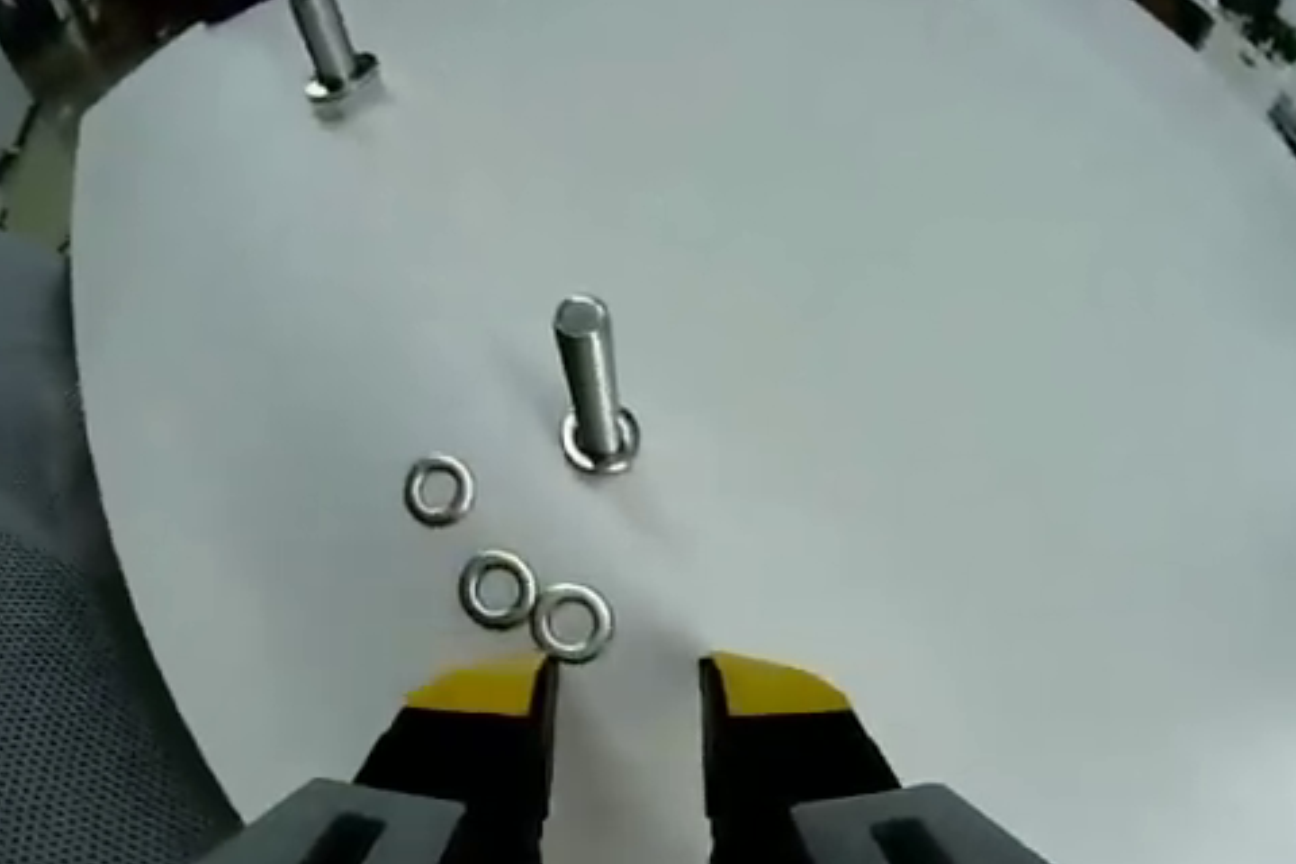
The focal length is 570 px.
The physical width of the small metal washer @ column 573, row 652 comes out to 1.9 centimeters.
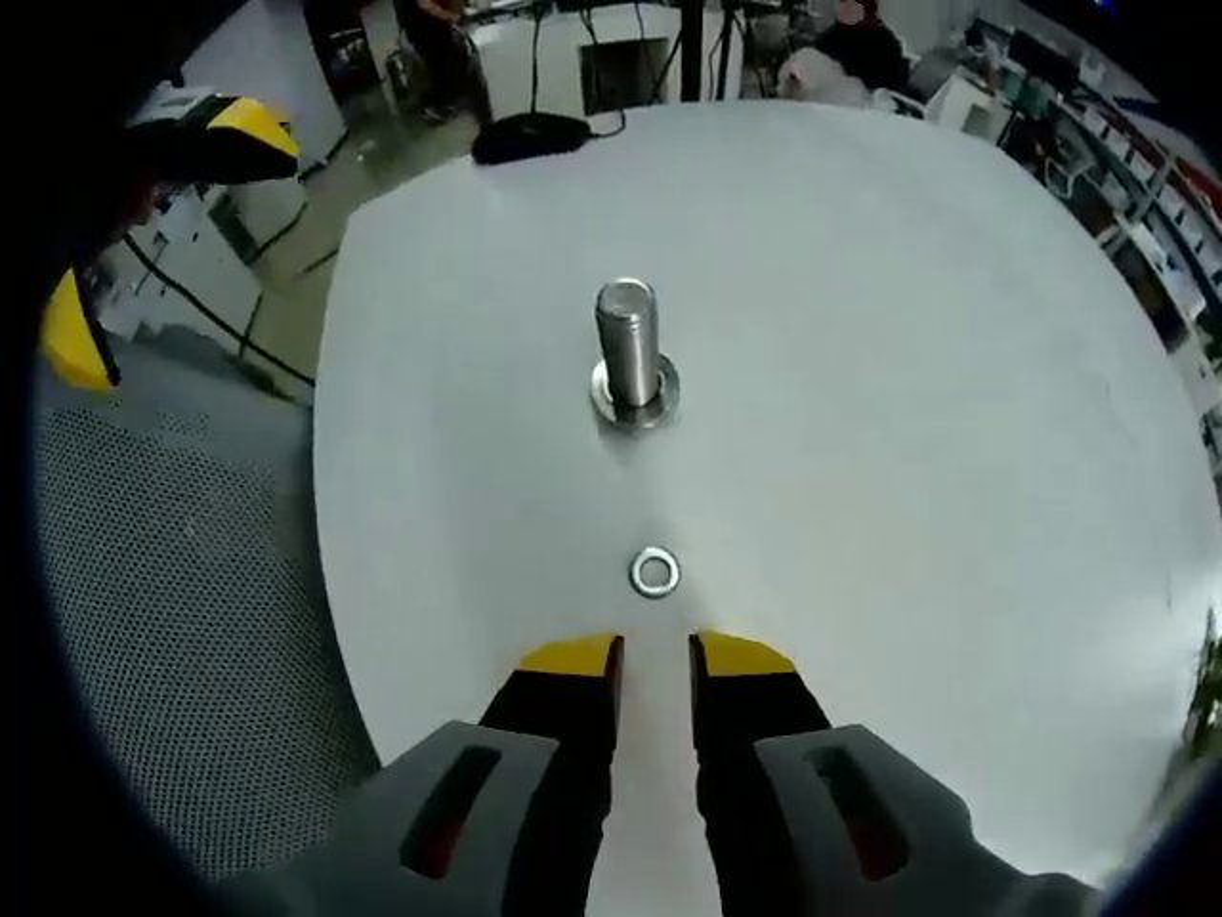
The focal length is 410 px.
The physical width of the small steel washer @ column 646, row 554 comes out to 1.9 centimeters.
